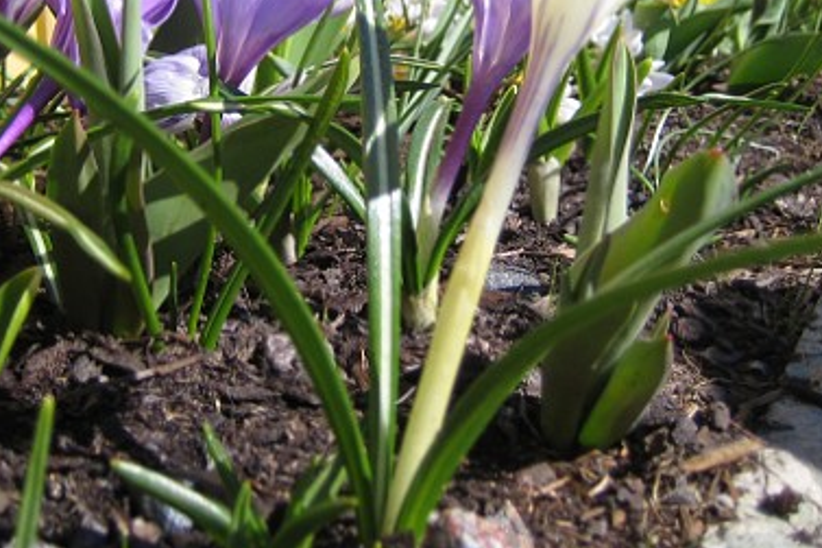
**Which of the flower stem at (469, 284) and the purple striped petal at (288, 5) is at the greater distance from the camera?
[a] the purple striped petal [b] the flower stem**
[a] the purple striped petal

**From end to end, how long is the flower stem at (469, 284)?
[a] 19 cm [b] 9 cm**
[b] 9 cm

